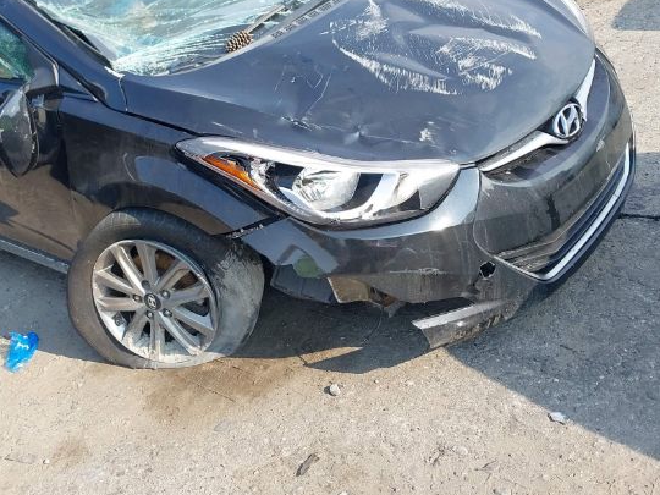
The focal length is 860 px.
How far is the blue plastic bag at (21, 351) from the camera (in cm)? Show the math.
Edges: (14, 332), (14, 372)
Real size ≈ 17.1 cm
Size in the image = 372 − 332 = 40 px
Distance from the camera = focal length × real size ÷ size in the image = 860 × 17.1 ÷ 40 = 367.7 cm
